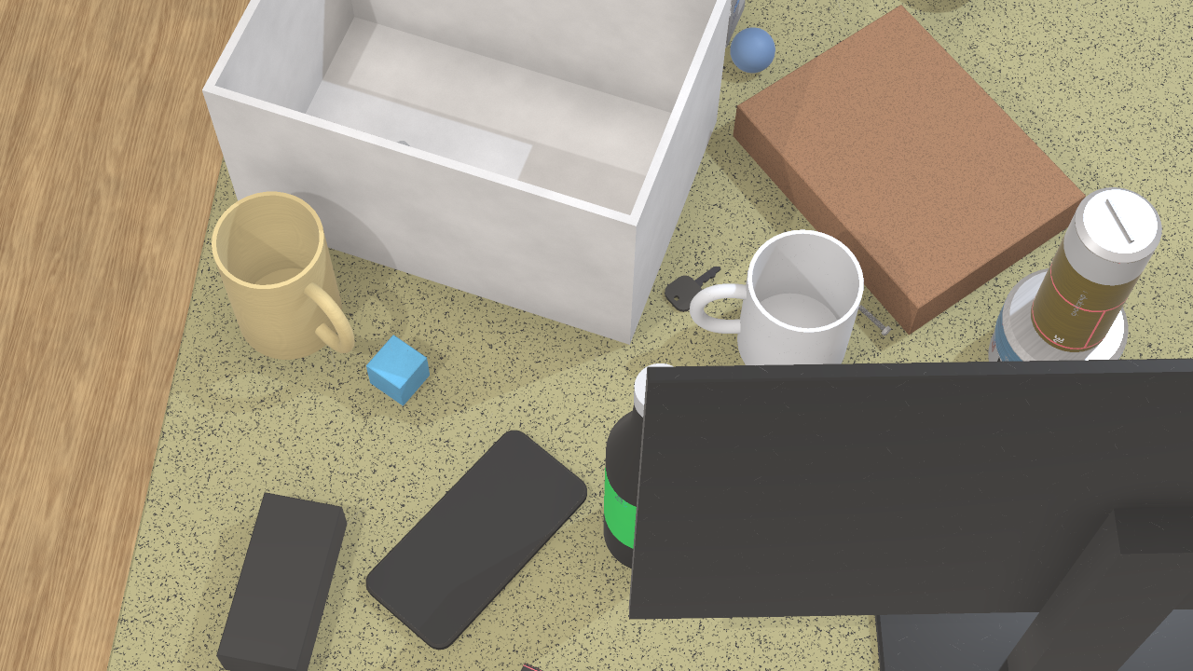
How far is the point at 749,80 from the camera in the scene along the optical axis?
142.3 centimetres

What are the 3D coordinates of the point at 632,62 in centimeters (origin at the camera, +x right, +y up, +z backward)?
(2.6, 20.0, -136.6)

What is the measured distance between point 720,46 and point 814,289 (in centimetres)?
18.4

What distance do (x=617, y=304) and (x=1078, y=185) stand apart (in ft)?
1.224

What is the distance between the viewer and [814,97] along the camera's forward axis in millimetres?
1366

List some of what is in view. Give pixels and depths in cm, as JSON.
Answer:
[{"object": "box", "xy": [907, 166], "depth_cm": 134.0}, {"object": "mug", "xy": [794, 295], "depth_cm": 133.6}]

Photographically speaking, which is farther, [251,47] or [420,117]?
[420,117]

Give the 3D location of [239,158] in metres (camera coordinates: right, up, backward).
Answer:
(-0.246, 0.122, -1.281)

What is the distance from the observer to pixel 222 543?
125.3 centimetres

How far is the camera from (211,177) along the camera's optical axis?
7.254 feet

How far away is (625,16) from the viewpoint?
1.318 metres

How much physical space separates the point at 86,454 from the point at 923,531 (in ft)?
4.219

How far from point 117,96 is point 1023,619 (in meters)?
1.432

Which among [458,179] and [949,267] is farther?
[949,267]

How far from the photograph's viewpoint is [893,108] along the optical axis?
1.362 meters

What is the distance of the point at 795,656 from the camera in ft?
4.009

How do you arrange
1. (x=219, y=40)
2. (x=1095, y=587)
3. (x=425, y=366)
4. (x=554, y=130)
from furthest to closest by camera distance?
(x=219, y=40)
(x=554, y=130)
(x=425, y=366)
(x=1095, y=587)

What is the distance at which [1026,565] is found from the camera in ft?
3.455
